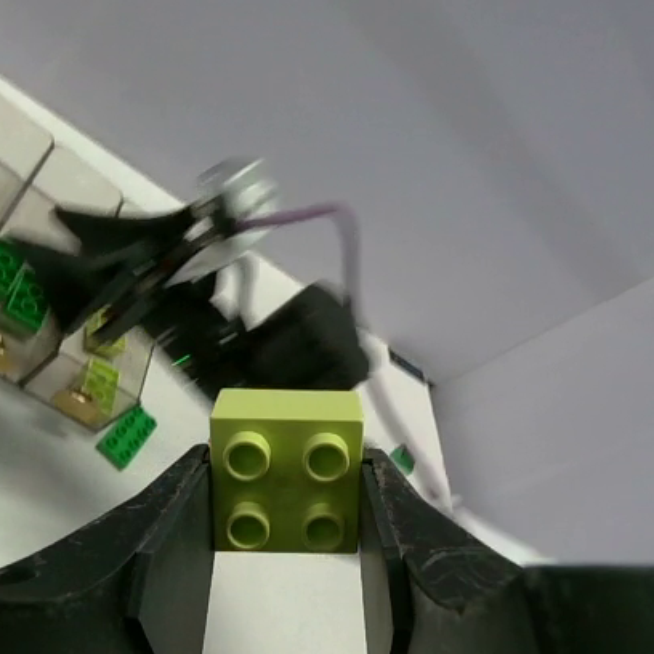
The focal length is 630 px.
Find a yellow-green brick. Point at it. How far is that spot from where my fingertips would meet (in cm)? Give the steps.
Where the fingertips would meet: at (289, 461), depth: about 14.9 cm
Yellow-green brick: at (286, 448), depth: about 13.0 cm
Forward = object depth - fingertip depth = 13.0 - 14.9 = -1.9 cm
Right of the fingertips: about 0.0 cm
Down from the fingertips: about -0.5 cm
Straight-line distance = sqrt(forward^2 + right^2 + down^2) = sqrt((-1.9)^2 + 0.0^2 + (-0.5)^2) = 2.0 cm
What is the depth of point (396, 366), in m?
1.081
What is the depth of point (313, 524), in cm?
13.5
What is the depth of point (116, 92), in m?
0.690
